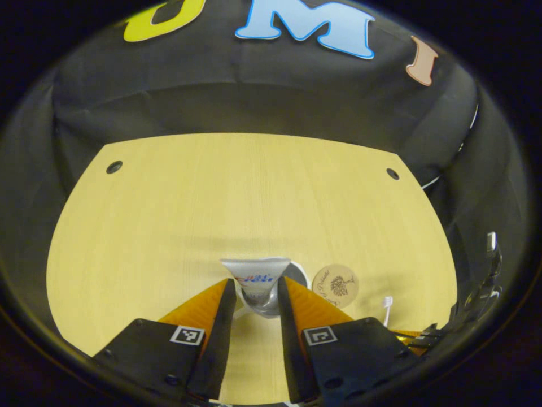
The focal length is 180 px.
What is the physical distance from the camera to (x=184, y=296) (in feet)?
0.594

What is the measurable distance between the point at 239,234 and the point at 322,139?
1.390 ft

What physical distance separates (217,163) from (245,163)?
0.057 metres

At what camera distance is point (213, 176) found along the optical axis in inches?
12.77

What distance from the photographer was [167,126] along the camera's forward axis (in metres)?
0.390

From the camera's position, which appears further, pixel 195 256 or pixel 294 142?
pixel 294 142

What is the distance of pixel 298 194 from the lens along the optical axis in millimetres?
330

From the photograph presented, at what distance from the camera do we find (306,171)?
380mm

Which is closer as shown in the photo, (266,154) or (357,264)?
(357,264)

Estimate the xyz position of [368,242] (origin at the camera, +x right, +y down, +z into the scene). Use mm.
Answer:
(178, 79, 286)

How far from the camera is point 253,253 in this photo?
0.791ft

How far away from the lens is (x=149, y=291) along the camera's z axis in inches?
6.72

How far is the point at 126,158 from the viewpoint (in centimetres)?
32.3

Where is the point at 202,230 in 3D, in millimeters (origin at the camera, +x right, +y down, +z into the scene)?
(-100, 46, 248)

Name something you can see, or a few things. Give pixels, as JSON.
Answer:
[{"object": "toothpaste", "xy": [256, 277]}]

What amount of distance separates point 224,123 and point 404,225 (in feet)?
1.739

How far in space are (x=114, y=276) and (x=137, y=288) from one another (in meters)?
0.047

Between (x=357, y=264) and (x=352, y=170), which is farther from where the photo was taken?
(x=352, y=170)
